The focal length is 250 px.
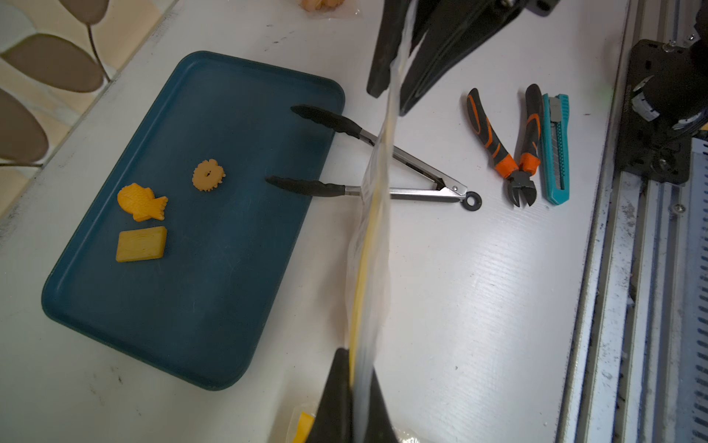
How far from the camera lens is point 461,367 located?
0.252 meters

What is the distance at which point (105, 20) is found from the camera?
1.243 feet

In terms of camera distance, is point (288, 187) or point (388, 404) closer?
point (388, 404)

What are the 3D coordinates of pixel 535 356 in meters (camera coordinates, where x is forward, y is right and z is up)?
(0.251, 0.186, -0.130)

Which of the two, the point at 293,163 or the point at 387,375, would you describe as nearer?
the point at 387,375

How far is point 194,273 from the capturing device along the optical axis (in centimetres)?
29.1

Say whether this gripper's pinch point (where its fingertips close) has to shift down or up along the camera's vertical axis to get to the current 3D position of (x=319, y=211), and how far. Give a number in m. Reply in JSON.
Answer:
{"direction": "up", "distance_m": 0.061}

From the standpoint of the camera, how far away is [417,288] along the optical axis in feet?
0.906

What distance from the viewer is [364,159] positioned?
324 mm

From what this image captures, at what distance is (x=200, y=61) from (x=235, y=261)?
0.310m

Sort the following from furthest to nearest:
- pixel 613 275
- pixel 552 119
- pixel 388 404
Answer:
pixel 552 119 > pixel 613 275 > pixel 388 404

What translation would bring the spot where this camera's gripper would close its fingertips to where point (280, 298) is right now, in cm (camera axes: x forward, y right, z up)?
(18.6, -8.3, -3.3)

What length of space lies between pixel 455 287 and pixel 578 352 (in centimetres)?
13.0

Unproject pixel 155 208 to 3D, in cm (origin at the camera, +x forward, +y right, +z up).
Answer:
(30.9, -24.8, 1.4)

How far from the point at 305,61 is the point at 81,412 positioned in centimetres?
48.5

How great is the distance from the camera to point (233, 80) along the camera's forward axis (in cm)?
37.1

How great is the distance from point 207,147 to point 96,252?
182 mm

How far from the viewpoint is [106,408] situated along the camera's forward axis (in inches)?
10.27

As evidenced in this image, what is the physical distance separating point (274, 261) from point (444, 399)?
225mm

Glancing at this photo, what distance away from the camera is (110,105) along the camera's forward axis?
379 mm

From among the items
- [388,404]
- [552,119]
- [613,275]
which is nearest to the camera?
[388,404]

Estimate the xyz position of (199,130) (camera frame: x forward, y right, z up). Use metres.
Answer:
(0.349, -0.217, 0.119)

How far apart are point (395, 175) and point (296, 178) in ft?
0.420

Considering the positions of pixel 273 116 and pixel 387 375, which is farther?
pixel 273 116

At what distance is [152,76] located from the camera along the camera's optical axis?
1.278 feet

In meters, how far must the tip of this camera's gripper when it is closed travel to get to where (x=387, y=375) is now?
0.190

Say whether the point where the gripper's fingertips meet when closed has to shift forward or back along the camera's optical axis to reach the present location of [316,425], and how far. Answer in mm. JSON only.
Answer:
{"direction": "back", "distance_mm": 33}
